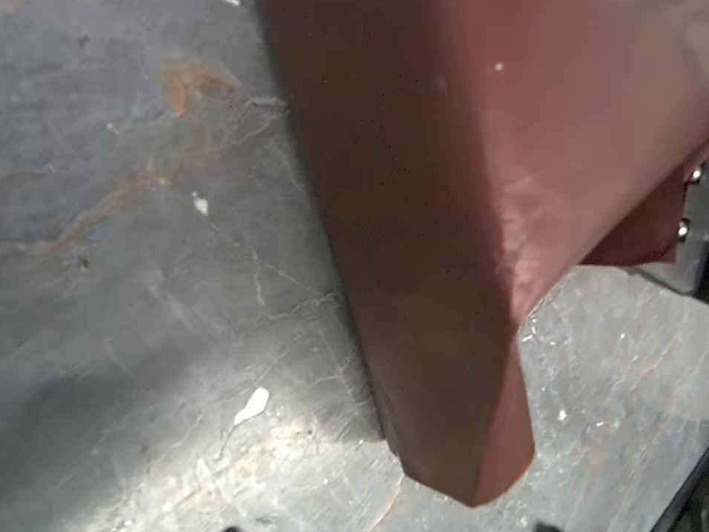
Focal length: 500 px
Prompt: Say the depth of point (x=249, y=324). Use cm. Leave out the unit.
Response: 14.3

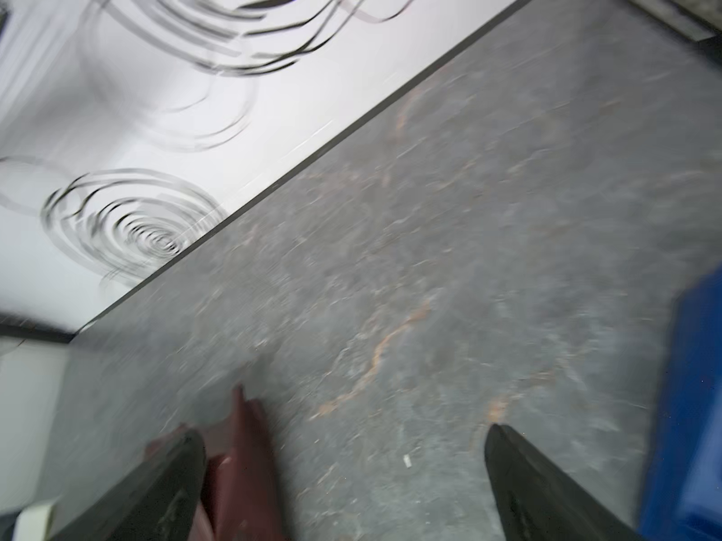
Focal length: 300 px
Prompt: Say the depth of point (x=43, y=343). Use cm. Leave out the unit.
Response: 68.9

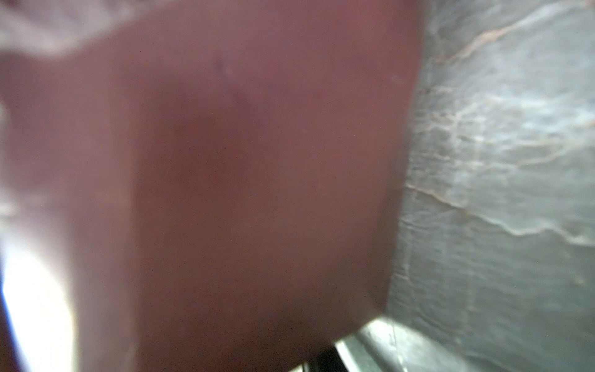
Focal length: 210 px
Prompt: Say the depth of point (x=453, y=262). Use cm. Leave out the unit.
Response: 5.8

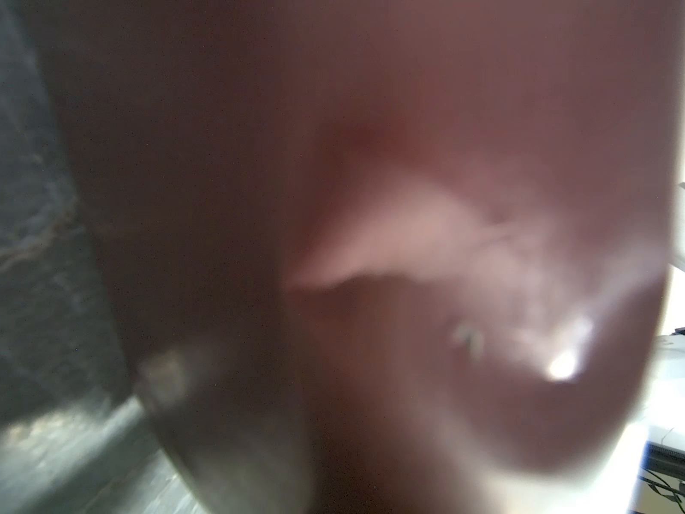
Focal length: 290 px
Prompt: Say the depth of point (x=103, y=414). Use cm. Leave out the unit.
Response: 6.6

